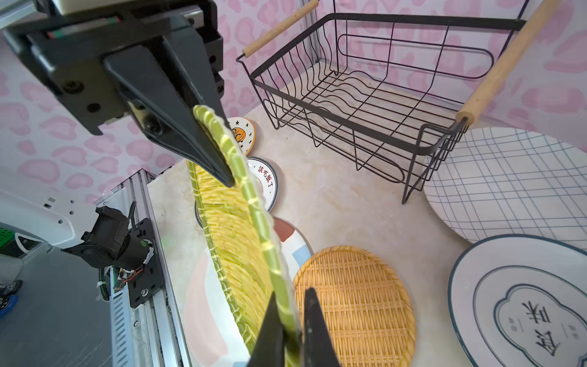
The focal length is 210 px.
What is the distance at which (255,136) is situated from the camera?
0.569 m

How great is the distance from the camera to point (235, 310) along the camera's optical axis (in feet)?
0.620

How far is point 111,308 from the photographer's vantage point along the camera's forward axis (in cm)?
42.3

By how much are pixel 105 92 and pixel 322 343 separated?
0.508 feet

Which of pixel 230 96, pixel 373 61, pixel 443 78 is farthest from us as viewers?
pixel 230 96

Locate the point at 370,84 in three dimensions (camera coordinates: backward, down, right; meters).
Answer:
(-0.603, -0.274, 0.231)

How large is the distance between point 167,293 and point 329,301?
0.323 metres

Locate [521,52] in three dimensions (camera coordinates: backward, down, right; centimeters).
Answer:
(-24.3, -14.7, 27.1)

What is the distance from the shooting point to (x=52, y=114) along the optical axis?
496 mm

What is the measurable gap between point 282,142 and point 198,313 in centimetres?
40.6

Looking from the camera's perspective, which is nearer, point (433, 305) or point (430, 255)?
point (433, 305)

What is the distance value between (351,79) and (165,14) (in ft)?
2.033

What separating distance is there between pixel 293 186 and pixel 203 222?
29.0 centimetres

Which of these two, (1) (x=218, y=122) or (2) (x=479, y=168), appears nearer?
(1) (x=218, y=122)

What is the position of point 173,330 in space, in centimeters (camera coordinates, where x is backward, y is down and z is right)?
(-36.9, 24.6, -21.4)

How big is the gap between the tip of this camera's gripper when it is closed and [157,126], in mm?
132

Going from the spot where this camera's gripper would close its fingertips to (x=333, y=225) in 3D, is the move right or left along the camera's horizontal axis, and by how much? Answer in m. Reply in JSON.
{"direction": "right", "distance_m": 0.080}

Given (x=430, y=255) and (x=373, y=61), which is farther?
(x=373, y=61)

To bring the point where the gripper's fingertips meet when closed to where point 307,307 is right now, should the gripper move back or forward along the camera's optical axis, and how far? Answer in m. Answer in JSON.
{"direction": "back", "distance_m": 0.020}

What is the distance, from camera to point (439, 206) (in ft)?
1.165

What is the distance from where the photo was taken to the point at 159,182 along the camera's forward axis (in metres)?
0.612

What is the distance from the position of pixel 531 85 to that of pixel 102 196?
108.8cm

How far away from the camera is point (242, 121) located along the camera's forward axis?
636mm

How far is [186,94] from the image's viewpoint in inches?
4.89

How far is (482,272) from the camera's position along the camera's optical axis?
0.945 ft

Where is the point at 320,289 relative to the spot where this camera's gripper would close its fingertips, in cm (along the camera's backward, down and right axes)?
(-23.7, 10.8, 4.7)

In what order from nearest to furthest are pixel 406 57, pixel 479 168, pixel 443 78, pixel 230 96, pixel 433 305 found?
pixel 433 305, pixel 479 168, pixel 443 78, pixel 406 57, pixel 230 96
